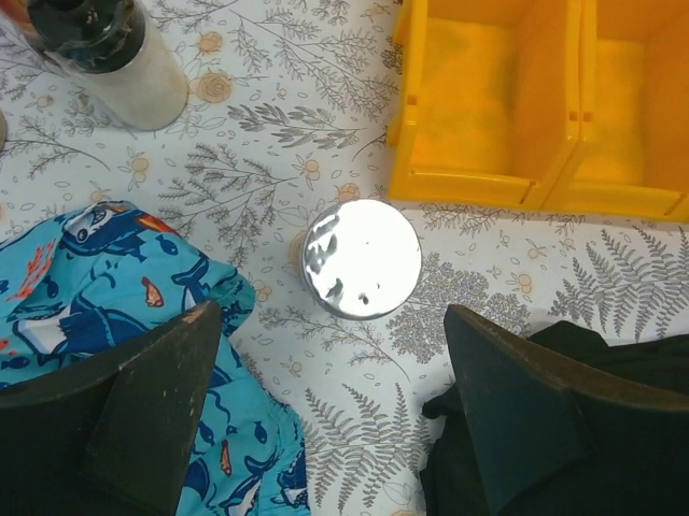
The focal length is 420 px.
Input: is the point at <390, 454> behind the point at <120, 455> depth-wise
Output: yes
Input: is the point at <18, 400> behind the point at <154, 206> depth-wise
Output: no
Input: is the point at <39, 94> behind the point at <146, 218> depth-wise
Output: yes
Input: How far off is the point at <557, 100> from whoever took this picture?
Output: 295 millimeters
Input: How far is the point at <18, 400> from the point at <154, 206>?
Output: 298 millimeters
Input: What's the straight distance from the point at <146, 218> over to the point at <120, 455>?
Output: 212 millimeters
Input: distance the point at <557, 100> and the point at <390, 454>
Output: 294 millimeters
